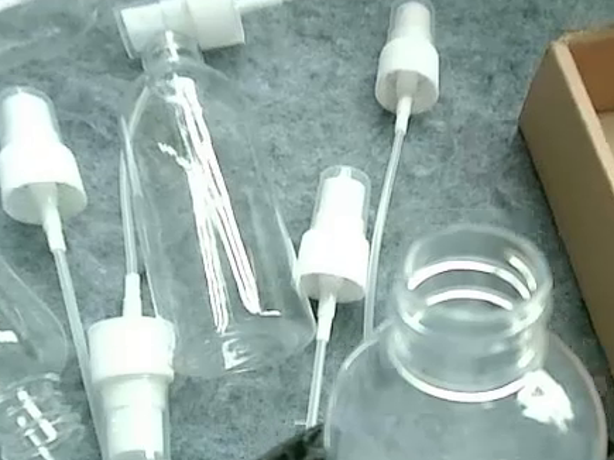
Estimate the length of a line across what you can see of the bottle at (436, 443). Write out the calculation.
Actual span: about 4.9 cm
Edge pixels: (326, 443), (604, 443)
Apparent span = 604 - 326 = 278 px
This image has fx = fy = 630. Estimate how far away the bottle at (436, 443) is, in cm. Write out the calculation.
Distance = focal length * actual span / apparent span = 630 * 4.9 / 278 = 11.1 cm
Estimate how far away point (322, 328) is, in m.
0.203
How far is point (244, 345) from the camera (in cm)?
19.4
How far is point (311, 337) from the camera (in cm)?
20.3
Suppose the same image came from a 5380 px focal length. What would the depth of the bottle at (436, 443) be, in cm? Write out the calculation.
Distance = focal length * actual span / apparent span = 5380 * 4.9 / 278 = 94.8 cm
